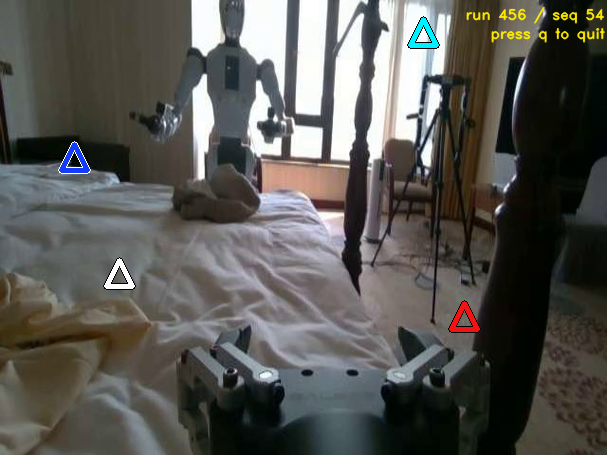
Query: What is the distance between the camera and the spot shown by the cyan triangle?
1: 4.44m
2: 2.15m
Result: 1
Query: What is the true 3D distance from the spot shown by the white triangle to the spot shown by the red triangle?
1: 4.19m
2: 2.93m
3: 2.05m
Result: 3
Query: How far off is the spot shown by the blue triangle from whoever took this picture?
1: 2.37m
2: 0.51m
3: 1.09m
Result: 1
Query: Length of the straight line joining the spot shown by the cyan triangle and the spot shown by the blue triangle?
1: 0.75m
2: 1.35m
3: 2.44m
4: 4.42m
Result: 4
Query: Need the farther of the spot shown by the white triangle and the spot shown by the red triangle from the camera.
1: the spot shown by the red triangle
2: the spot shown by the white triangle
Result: 1
